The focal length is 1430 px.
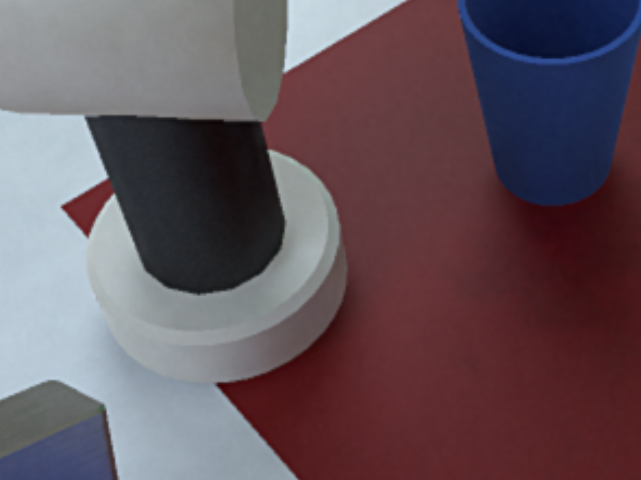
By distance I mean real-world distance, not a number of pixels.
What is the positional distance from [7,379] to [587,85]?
25.9cm

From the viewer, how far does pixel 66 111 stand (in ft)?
1.567

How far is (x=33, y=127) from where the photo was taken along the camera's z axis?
67.7cm

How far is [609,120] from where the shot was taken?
22.43 inches

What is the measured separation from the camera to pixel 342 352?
578 mm

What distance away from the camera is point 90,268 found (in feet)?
1.900

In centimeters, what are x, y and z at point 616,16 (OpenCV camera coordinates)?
(12.0, -9.2, 57.5)

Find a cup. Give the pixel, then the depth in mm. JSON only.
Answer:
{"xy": [552, 16], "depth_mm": 596}

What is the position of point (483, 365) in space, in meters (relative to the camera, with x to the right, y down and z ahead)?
(0.065, 0.050, 0.565)

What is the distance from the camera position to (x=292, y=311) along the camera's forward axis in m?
0.555

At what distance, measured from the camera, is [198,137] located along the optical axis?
49.5 centimetres

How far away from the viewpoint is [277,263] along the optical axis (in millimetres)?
566

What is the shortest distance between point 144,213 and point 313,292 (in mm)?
74
